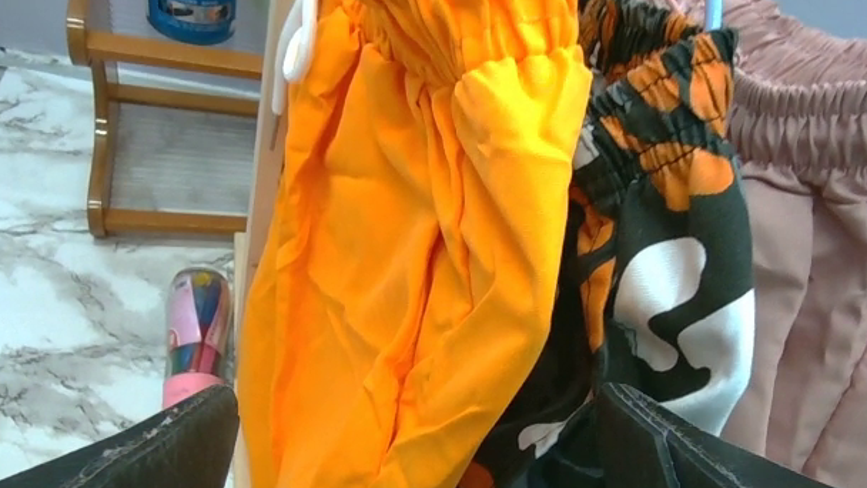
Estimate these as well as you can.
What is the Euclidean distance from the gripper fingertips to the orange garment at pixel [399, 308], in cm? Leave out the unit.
4.8
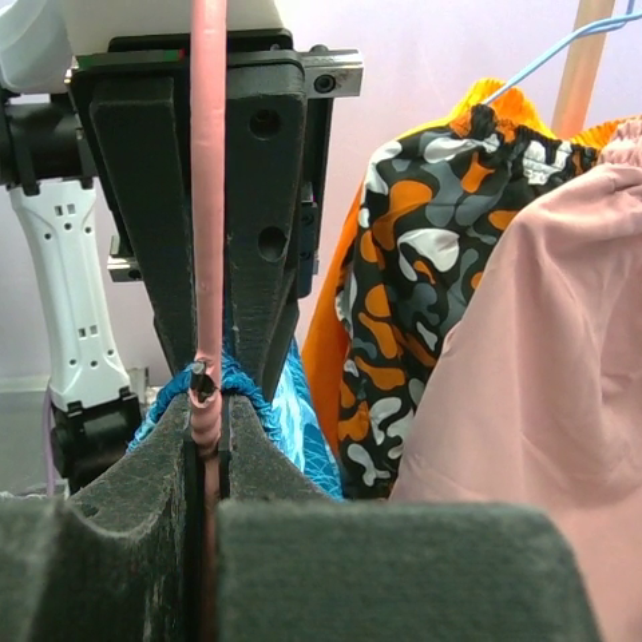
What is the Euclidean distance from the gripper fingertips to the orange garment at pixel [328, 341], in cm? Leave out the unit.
32.2
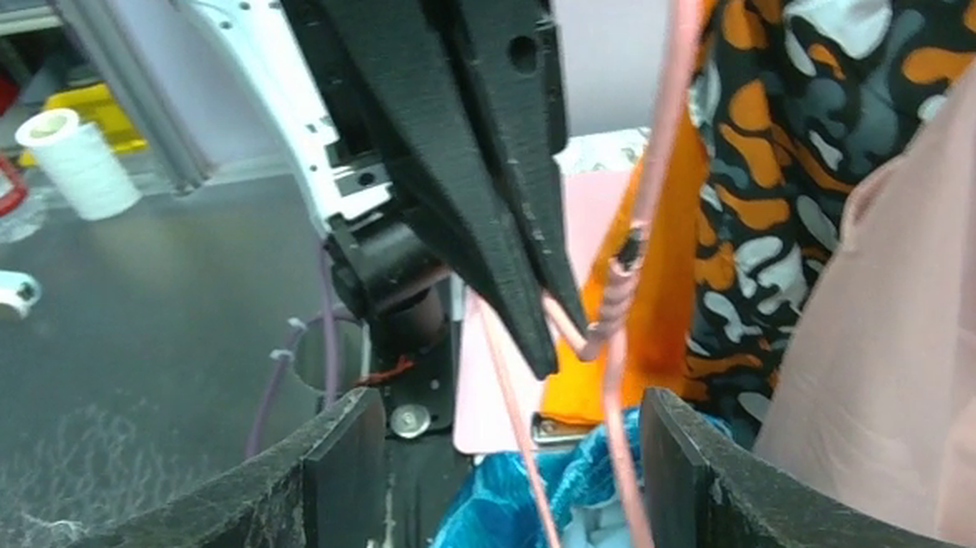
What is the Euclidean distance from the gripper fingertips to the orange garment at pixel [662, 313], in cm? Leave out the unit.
38.1
